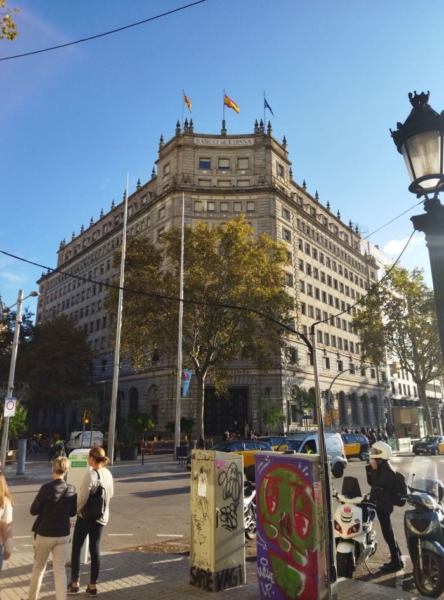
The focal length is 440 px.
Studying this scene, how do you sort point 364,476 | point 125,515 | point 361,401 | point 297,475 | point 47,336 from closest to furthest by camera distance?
point 297,475 → point 125,515 → point 364,476 → point 47,336 → point 361,401

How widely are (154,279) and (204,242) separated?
4.27m

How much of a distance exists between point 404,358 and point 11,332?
43.6 metres

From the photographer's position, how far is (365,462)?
84.9 ft

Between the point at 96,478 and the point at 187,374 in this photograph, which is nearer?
the point at 96,478

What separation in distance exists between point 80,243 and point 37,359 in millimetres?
29402

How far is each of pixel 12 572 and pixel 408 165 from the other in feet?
23.8

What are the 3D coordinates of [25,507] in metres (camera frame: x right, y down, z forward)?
(-5.62, 5.90, 12.56)

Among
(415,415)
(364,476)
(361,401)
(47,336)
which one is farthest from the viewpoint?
(361,401)

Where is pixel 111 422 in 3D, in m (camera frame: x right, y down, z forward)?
(-6.44, 7.15, 25.80)

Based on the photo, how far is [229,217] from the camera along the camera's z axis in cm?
4475

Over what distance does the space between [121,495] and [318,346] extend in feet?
127

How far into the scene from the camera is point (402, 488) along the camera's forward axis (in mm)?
6703

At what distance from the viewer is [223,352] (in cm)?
2995

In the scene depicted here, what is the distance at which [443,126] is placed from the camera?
150 inches

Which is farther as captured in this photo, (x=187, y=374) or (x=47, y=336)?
(x=47, y=336)

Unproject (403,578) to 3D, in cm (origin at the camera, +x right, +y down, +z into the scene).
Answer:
(259, 396, 627)

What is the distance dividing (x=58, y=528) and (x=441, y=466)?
2124 centimetres

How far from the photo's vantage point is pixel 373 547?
679 centimetres

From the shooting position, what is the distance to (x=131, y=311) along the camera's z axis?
97.4ft

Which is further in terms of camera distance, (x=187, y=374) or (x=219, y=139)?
(x=219, y=139)

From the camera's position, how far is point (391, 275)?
4494 centimetres

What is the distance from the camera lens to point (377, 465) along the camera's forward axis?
268 inches
